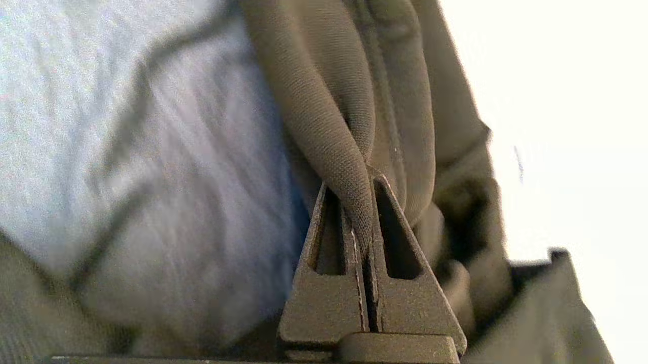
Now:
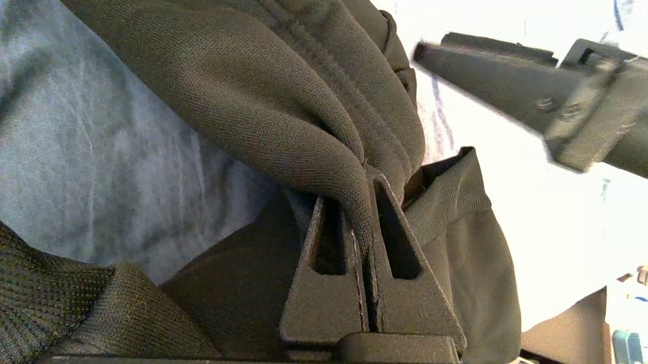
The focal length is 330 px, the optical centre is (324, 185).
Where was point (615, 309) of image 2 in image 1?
out of view
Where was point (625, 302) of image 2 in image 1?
out of view
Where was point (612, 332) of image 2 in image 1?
out of view
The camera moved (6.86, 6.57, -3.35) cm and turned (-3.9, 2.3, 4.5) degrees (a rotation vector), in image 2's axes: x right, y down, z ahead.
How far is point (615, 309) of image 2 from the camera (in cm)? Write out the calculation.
Match in image 1: out of view, so can't triangulate
Depth ≈ 89.4 cm
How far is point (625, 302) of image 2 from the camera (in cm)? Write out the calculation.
Match in image 1: out of view, so can't triangulate
Depth ≈ 89.9 cm
